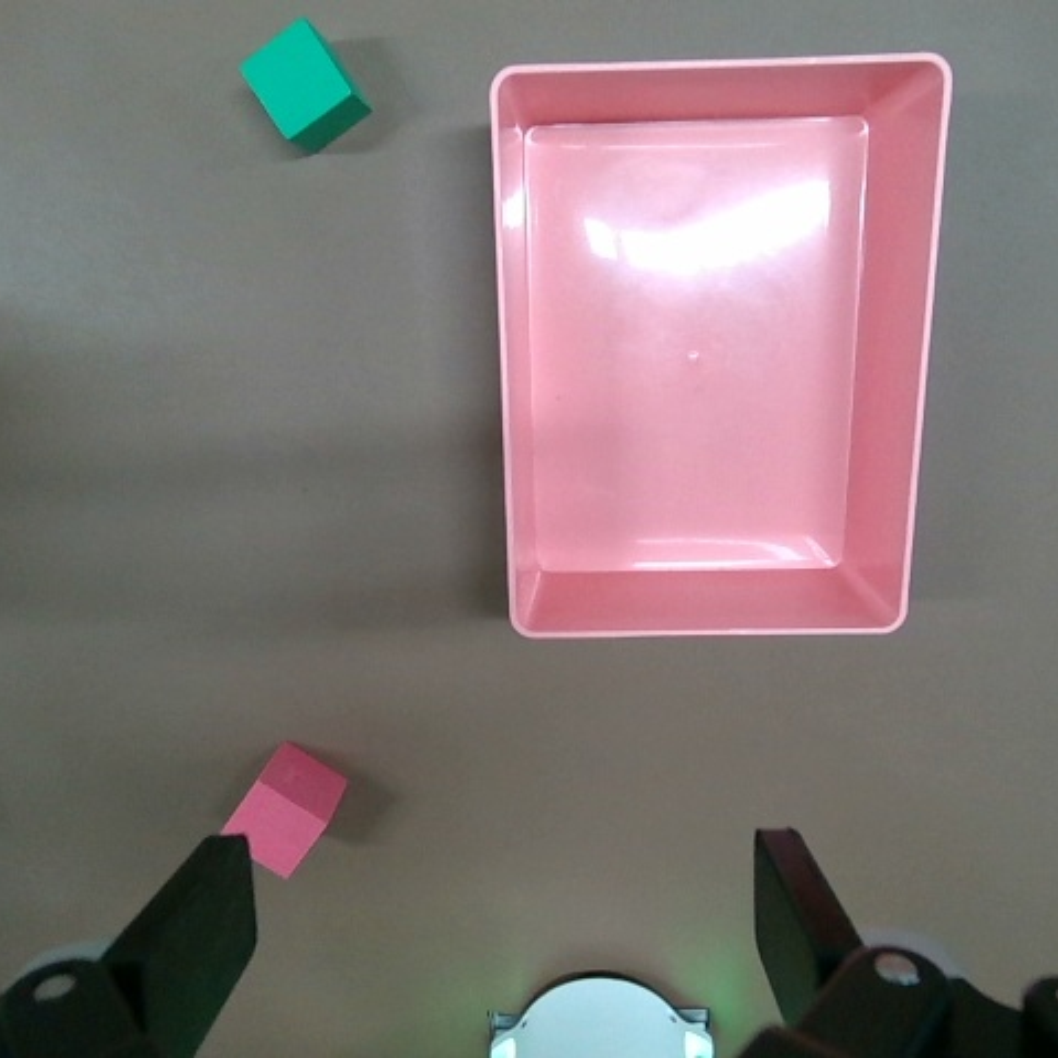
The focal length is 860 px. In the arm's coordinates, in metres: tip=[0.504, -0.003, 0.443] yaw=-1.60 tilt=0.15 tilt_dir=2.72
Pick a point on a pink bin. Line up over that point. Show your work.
Pink bin: pixel (918, 333)
Going straight down, the gripper lands at: (574, 457)
Error right in the image ≈ 0.199 m
Error up in the image ≈ 0.085 m
Image right, in the arm's axes = (cos(yaw), sin(yaw)) = (cos(-1.60), sin(-1.60)) = (-0.029, -1.000)
Image up, in the arm's axes = (-sin(yaw), cos(yaw)) = (1.000, -0.029)
Move = error right × image right + error up × image up = 0.199 × (-0.029, -1.000) + 0.085 × (1.000, -0.029) = (0.079, -0.201) m
Target = tip + move = (0.504, -0.003) + (0.079, -0.201) = (0.583, -0.204) m
Length of the move = √(0.079² + (-0.201)²) = 0.216 m
Already lined up (within 0.02 m)? 0.216 ≥ 0.02, so no
